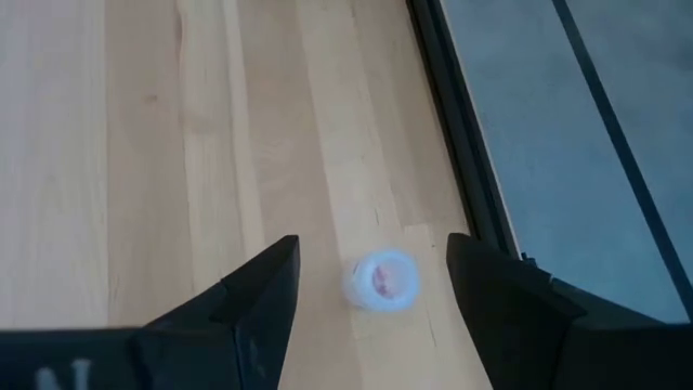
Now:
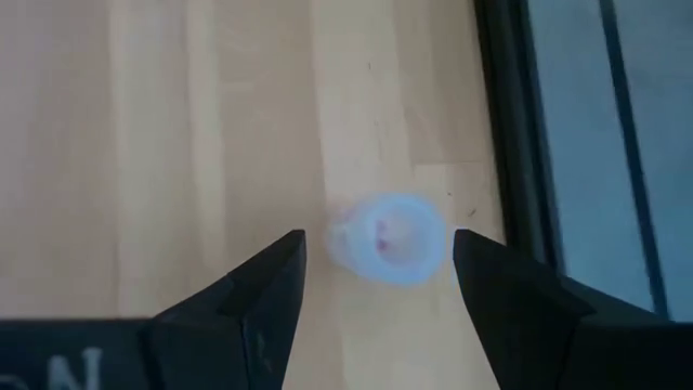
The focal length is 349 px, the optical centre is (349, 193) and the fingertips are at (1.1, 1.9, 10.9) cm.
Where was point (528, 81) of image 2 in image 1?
[478, 155]
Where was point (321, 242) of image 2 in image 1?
[339, 291]
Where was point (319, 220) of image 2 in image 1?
[337, 274]
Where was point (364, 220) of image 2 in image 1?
[365, 268]
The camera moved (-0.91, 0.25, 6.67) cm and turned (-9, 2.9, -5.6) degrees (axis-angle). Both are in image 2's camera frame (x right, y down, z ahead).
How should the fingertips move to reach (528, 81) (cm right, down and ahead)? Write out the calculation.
In image 1: (478, 155)
Lens distortion: small
Without the rotation = (478, 155) rotated by (9, -2.9, 5.6) degrees = (467, 112)
Parallax in x = 467 - 528 = -61 px
Pixels from centre = 467 - 349 = 118 px
Depth = (focal length * move right - pixels from centre * move ahead) / parallax = (349 * (-0.91) - 118 * 6.67) / (-61) = (-317.59 - 787.06) / (-61) = -1104.65 / (-61) = 18.1 cm
Right of the camera: about 9.5 cm
Down from the camera: about -5.8 cm
Offset = (right, down, depth) - fingertips = (9.5, -5.8, 18.1) - (1.1, 1.9, 10.9) = (8.4, -7.7, 7.2) cm
Between the fingers? no
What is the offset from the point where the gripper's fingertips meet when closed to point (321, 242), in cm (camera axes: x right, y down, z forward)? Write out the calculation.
In image 1: (339, 291)
Lens distortion: small, but there's too little parallax to triangulate reliably
Depth by eye: about 16.8 cm
Right of the camera = (x - centre x) * depth / focal length = (321 - 349) * 16.8 / 349 = -1.3 cm
Down from the camera = (y - centre y) * depth / focal length = (242 - 193) * 16.8 / 349 = 2.4 cm
Offset = (right, down, depth) - fingertips = (-1.3, 2.4, 16.8) - (1.1, 1.9, 10.9) = (-2.4, 0.5, 5.9) cm
Between the fingers? no
